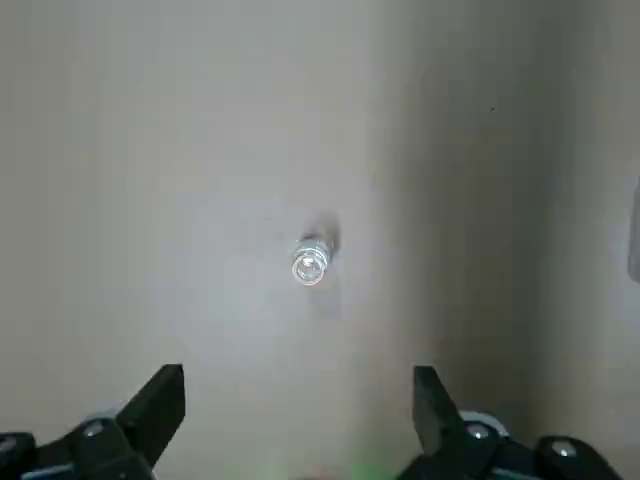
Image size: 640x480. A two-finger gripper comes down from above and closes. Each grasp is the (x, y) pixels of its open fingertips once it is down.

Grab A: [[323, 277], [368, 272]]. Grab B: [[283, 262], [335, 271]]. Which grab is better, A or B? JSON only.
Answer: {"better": "B", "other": "finger_hits_object"}

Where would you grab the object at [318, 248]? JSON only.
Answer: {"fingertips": [[288, 254], [332, 266]]}

